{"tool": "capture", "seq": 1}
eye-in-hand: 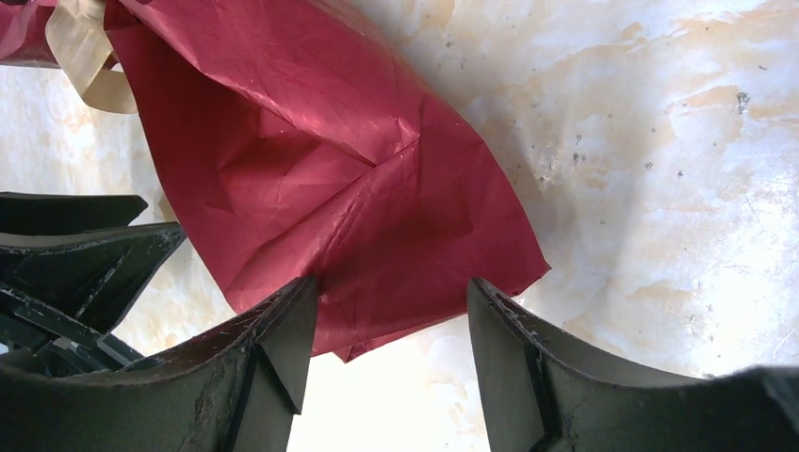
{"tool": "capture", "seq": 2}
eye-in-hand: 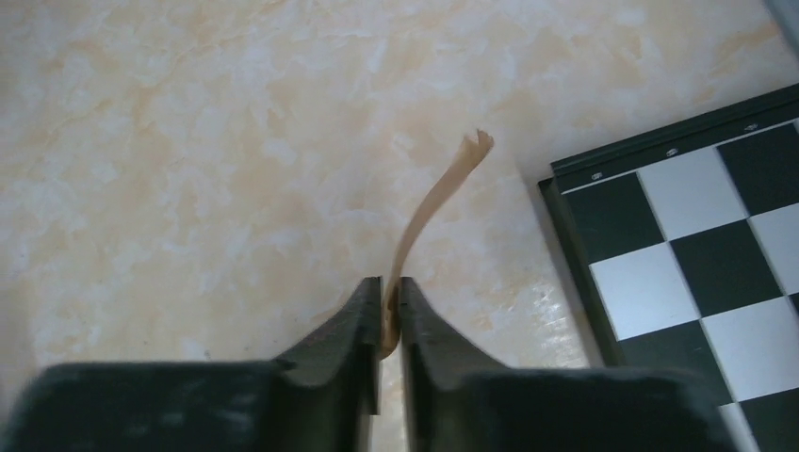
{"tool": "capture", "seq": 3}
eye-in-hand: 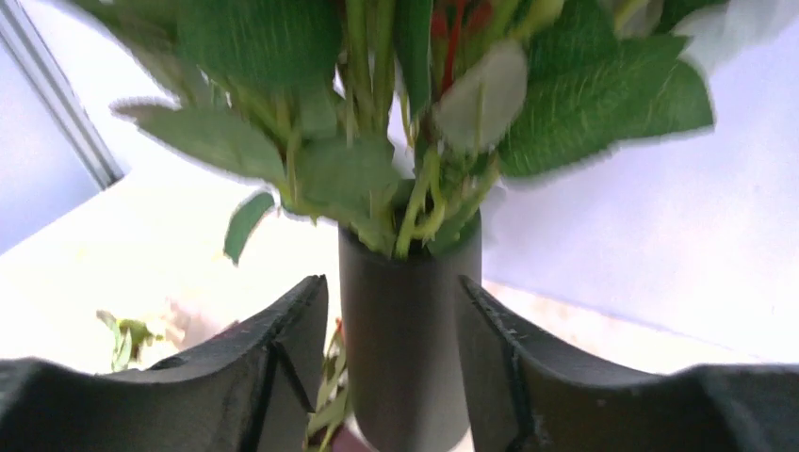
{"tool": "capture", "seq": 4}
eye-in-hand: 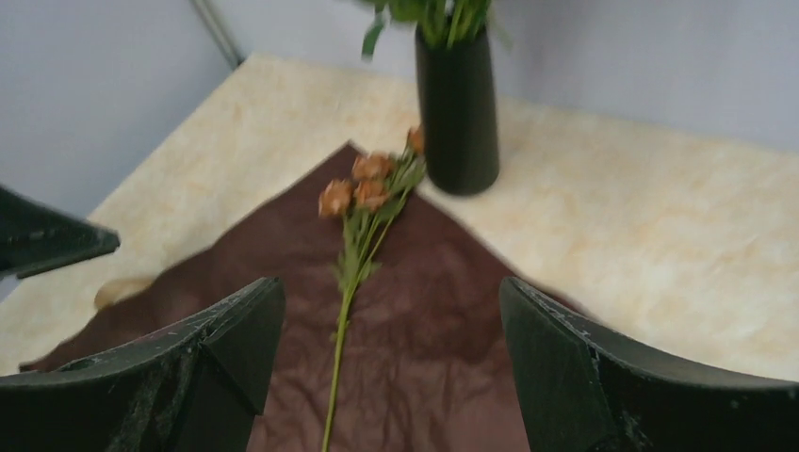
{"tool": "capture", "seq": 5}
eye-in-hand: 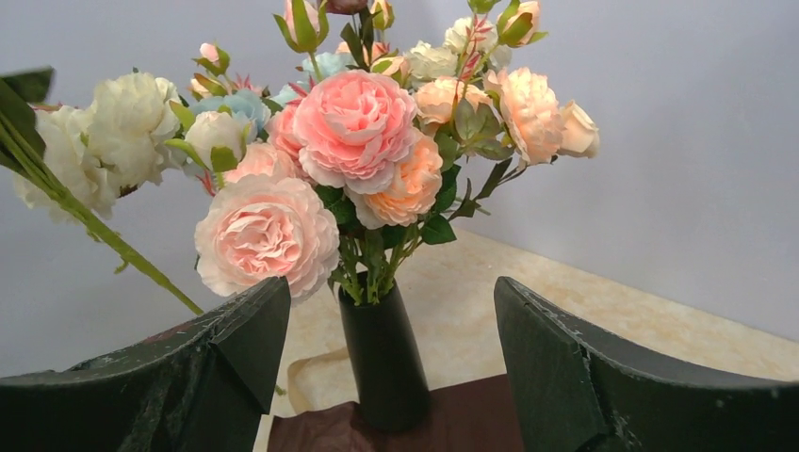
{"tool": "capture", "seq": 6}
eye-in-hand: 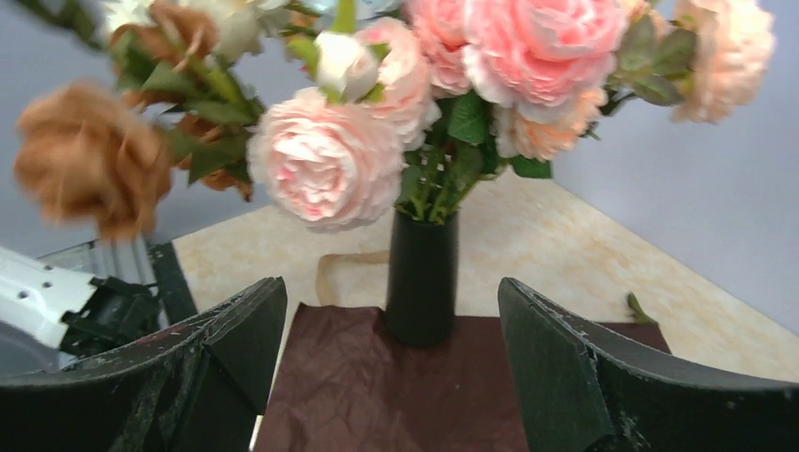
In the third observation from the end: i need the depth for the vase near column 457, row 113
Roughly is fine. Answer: Its depth is about 44 cm.
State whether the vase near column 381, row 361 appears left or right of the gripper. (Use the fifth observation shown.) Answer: That's left.
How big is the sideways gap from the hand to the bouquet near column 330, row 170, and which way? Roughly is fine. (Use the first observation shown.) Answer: Roughly 2 cm left for the bouquet near column 330, row 170.
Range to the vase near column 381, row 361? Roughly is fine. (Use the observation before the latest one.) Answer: It's roughly 49 cm from the lens.
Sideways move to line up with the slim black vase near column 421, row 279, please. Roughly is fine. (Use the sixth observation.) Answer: Estimate: 3 cm right.
